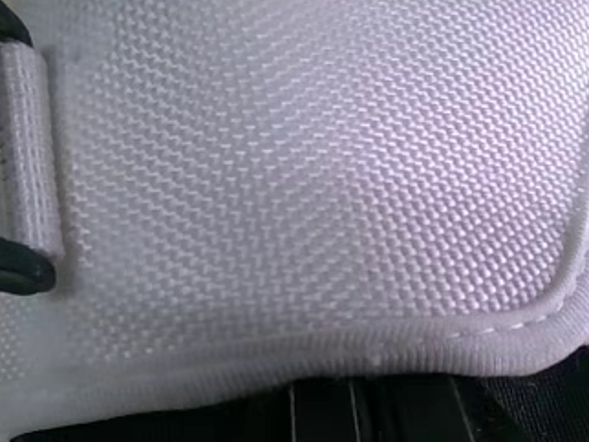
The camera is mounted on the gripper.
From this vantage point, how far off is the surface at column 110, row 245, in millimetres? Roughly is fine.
80
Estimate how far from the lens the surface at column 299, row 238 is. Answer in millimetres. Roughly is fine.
74
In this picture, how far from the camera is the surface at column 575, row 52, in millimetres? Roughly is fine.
93
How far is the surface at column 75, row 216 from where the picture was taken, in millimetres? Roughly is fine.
82
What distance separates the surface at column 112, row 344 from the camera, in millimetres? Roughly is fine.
78
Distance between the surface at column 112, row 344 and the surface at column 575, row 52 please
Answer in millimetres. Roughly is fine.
68
